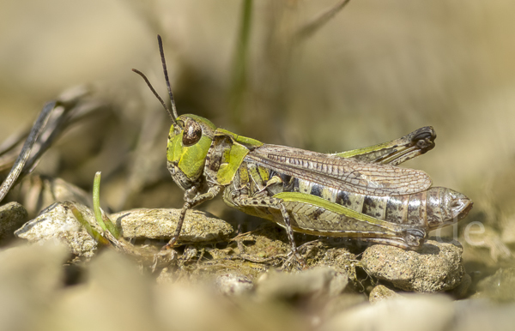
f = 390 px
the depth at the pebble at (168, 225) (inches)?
0.9 inches.
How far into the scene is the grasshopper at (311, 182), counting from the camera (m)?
0.027 metres.
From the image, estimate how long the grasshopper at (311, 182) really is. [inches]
0.8 inches.
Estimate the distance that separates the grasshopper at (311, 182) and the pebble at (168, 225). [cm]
1.0 centimetres.
